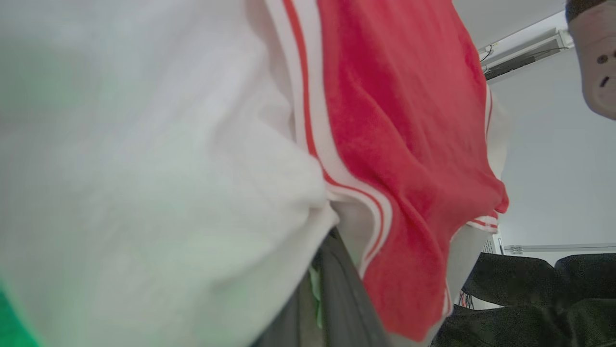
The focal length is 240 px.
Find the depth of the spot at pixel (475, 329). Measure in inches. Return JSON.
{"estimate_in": 25.7}
